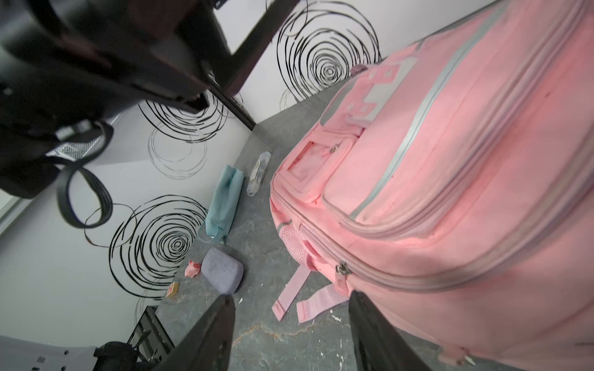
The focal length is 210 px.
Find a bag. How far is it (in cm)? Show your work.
Location: (217, 223)
Opposite edges: (211, 201), (235, 211)
Span in the image = sqrt((235 - 211)^2 + (211 - 201)^2) = 26 px
Real span ≈ 6.8 cm
Depth = focal length * real span / span in the image = 210 * 6.8 / 26 = 54.9 cm
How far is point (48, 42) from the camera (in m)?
0.057
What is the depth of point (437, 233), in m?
0.133
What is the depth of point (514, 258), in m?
0.107
